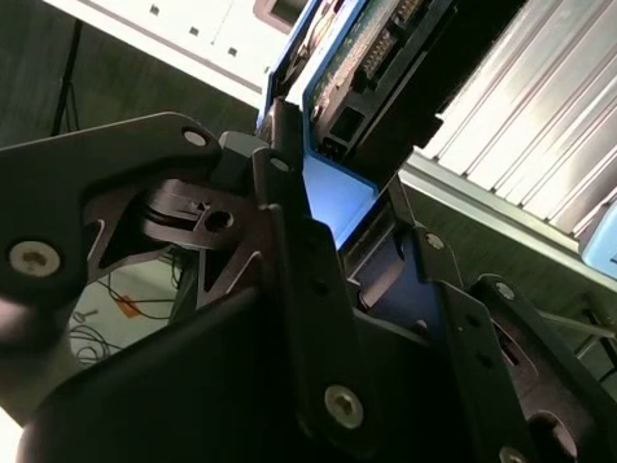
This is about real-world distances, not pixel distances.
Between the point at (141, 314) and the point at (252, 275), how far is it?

153 cm

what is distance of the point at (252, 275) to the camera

10 cm

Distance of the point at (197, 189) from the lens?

11 cm

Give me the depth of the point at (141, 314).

153 cm

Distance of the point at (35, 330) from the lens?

7 cm

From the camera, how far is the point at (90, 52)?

121 cm

